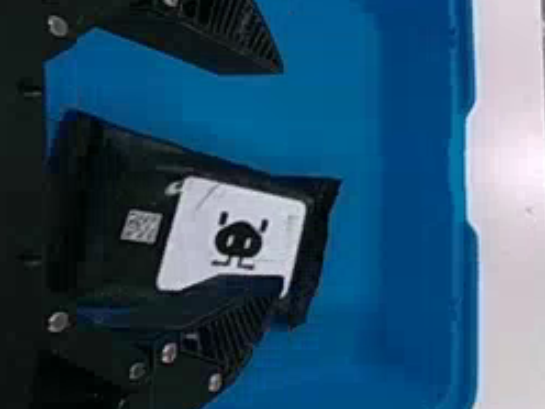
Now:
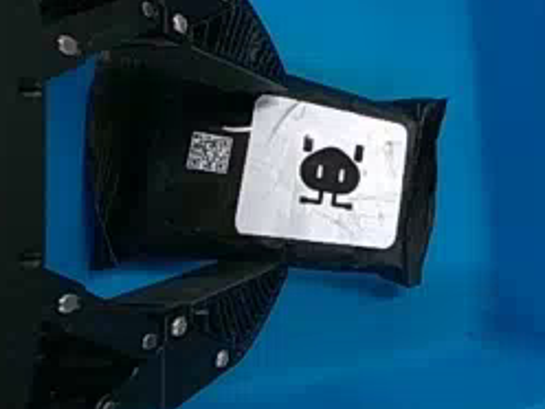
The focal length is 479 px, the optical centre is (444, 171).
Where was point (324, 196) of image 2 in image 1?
[231, 260]
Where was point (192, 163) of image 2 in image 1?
[125, 235]
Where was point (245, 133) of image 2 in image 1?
[172, 209]
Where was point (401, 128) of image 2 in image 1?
[300, 205]
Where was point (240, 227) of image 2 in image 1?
[162, 285]
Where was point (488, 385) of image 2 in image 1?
[356, 405]
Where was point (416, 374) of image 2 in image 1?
[302, 394]
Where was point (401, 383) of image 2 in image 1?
[287, 401]
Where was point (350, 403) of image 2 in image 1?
out of view
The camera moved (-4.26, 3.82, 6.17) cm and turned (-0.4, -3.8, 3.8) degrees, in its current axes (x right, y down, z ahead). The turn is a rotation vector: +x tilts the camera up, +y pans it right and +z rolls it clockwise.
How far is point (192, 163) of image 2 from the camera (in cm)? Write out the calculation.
Match in image 1: (125, 235)
Lens distortion: small
With the camera's turn undone = (125, 235) rotated by (0.4, 3.8, -3.8) degrees = (174, 248)
Shift in y = 248 - 163 = 85 px
Pixels from centre = 248 - 171 = 77 px
Depth = (focal length * move down - pixels from centre * move ahead) / shift = (479 * 3.82 - 77 * 6.17) / 85 = (1829.78 - 475.09) / 85 = 1354.69 / 85 = 15.9 cm
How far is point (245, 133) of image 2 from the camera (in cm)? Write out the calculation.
Match in image 1: (172, 209)
Lens distortion: small
With the camera's turn undone = (172, 209) rotated by (0.4, 3.8, -3.8) degrees = (216, 221)
Shift in y = 221 - 133 = 88 px
Pixels from centre = 221 - 171 = 50 px
Depth = (focal length * move down - pixels from centre * move ahead) / shift = (479 * 3.82 - 50 * 6.17) / 88 = (1829.78 - 308.5) / 88 = 1521.28 / 88 = 17.3 cm
